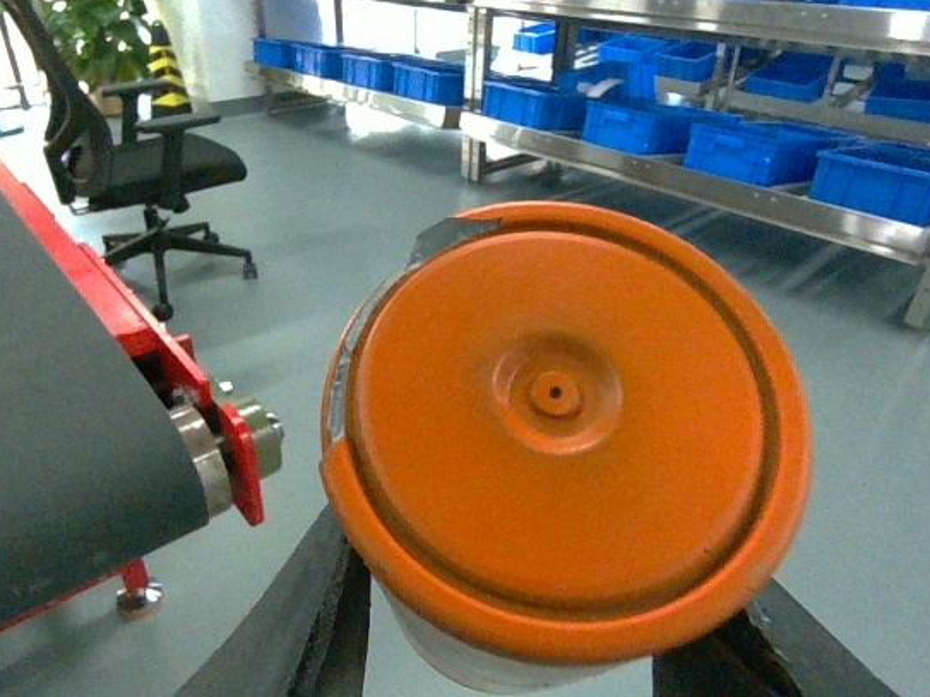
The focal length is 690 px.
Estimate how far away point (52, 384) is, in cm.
49.9
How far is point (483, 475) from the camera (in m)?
0.065
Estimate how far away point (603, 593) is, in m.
0.062
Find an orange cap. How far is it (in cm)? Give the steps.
Location: (567, 464)
Edges: (406, 274), (732, 612)
Span in the image = √((732 − 406)² + (612 − 274)²) = 470 px
Actual span ≈ 4.4 cm
Depth = focal length × actual span ÷ span in the image = 690 × 4.4 ÷ 470 = 6.5 cm
